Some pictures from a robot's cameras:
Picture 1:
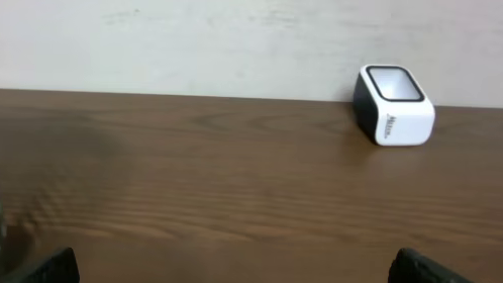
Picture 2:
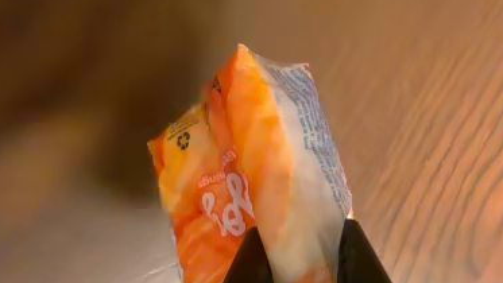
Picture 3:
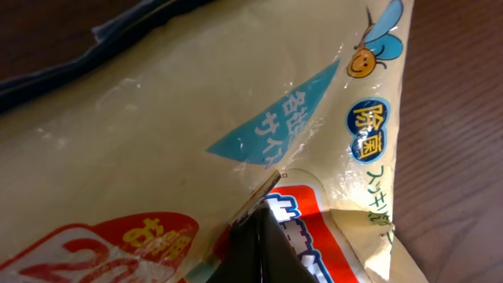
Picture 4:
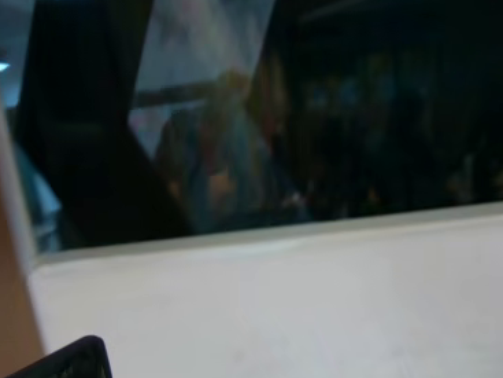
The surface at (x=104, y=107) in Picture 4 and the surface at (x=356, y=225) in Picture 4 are 18 in apart.
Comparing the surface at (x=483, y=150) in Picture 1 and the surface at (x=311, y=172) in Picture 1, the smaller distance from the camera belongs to the surface at (x=311, y=172) in Picture 1.
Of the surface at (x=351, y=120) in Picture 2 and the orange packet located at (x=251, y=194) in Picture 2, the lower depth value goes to the orange packet located at (x=251, y=194) in Picture 2.
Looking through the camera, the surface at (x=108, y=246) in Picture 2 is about 6 in away.
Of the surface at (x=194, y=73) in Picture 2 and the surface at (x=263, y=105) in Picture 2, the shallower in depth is the surface at (x=263, y=105) in Picture 2.
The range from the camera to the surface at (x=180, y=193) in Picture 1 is 14 in.
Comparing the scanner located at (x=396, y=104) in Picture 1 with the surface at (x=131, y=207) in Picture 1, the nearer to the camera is the surface at (x=131, y=207) in Picture 1.
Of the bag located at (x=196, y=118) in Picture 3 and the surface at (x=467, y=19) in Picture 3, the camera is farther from the surface at (x=467, y=19) in Picture 3.
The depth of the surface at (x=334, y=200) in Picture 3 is 4 in.
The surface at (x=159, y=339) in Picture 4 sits 32 in from the camera.
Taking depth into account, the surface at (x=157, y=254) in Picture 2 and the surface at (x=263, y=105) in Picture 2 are 4 in apart.
